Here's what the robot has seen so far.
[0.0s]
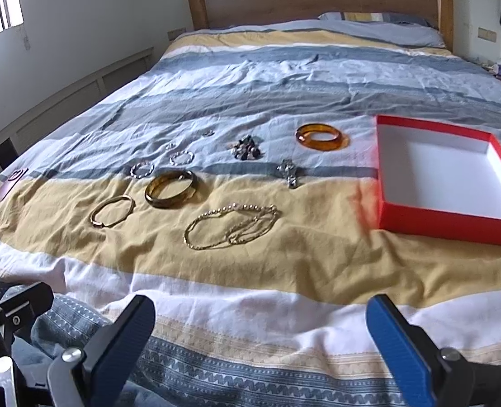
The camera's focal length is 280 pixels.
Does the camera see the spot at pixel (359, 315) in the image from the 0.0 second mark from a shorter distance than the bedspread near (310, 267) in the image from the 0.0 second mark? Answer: yes
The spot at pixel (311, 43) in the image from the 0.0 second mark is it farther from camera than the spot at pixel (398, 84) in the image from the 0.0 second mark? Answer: yes
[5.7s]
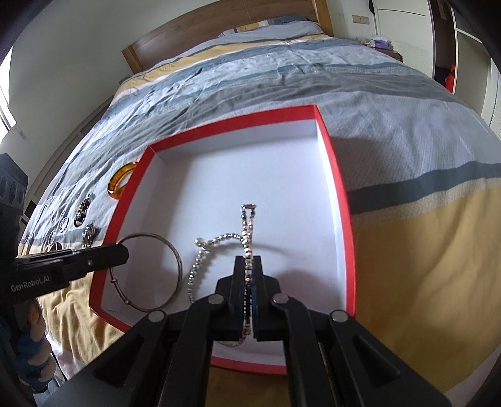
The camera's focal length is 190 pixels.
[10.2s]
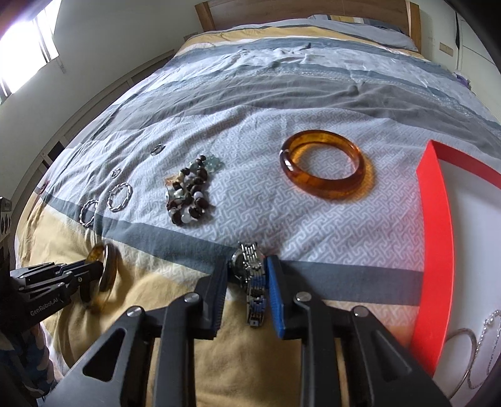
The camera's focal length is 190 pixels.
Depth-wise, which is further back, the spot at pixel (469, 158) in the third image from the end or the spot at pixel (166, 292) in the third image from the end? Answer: The spot at pixel (469, 158) in the third image from the end sits farther back.
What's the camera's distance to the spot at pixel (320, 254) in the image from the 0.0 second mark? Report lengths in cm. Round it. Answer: About 25 cm.
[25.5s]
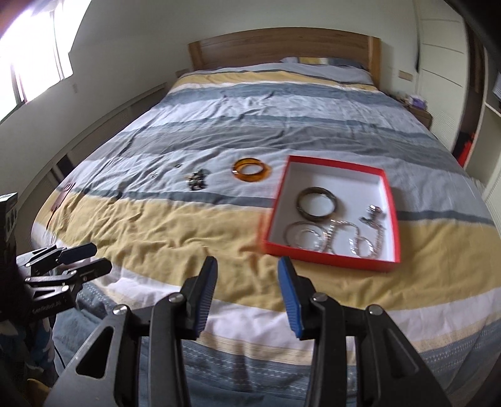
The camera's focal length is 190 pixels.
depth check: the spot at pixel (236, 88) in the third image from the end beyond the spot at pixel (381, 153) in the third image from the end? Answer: yes
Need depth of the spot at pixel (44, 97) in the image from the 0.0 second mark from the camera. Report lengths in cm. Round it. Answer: Roughly 118 cm.
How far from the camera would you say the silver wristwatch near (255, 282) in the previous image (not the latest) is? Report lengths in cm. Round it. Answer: The depth is 10 cm.
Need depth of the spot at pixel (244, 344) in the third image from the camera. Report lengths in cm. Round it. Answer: Maybe 9 cm.
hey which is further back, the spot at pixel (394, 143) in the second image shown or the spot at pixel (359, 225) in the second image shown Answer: That's the spot at pixel (394, 143) in the second image shown.
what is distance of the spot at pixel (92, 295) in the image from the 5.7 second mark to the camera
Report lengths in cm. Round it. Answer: Its depth is about 12 cm.
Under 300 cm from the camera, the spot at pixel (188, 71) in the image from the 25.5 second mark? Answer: yes
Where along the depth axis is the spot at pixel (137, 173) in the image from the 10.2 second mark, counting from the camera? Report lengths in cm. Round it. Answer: Somewhere near 21 cm.
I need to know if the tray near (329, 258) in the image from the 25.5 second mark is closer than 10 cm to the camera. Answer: no
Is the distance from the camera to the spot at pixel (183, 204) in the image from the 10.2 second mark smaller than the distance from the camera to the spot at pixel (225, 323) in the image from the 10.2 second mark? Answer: no
